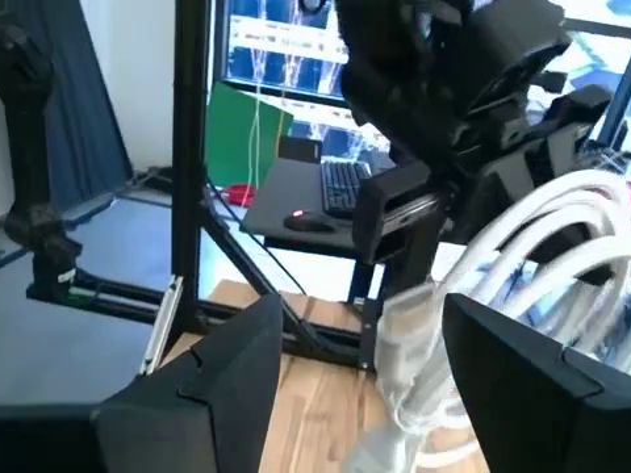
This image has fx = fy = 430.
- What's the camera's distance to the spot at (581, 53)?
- Close to 124.9in.
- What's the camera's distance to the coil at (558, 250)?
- Close to 8.2in.
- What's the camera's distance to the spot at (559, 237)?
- Close to 8.1in.
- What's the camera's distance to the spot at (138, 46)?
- Close to 126.7in.
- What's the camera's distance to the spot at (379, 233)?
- Close to 8.4in.
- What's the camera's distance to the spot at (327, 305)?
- Close to 34.4in.
